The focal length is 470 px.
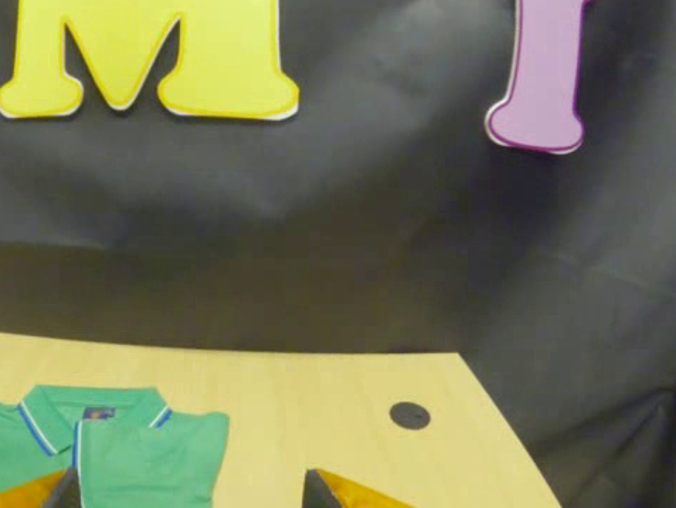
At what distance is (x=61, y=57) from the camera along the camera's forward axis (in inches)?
15.45

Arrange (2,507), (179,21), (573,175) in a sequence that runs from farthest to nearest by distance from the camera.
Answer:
1. (573,175)
2. (179,21)
3. (2,507)

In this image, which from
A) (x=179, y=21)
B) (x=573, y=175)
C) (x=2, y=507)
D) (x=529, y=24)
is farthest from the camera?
(x=573, y=175)

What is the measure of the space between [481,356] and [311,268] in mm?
333

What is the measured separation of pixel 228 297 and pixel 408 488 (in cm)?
33.7

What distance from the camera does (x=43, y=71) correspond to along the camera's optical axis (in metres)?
0.39

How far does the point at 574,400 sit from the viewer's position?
2.155 ft

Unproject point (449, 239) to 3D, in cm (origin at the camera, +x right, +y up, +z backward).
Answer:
(14.4, 2.2, -56.5)

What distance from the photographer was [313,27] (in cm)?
43.2

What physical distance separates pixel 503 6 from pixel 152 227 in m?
0.52

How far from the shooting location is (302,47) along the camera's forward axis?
1.439 ft

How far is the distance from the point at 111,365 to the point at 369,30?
556mm

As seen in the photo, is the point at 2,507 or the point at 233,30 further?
the point at 233,30

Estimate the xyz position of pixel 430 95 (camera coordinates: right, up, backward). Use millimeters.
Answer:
(113, 195, -473)

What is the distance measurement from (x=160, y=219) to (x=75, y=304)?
0.19m

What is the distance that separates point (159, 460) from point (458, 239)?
45.1 centimetres

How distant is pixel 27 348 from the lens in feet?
1.63

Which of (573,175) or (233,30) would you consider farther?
(573,175)

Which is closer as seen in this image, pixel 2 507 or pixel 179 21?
pixel 2 507

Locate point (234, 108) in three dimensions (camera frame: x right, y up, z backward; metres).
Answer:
(-0.100, 0.175, -0.450)

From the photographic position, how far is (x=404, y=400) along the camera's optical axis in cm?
57.0

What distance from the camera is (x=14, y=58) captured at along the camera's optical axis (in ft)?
1.24

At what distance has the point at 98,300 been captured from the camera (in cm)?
51.6
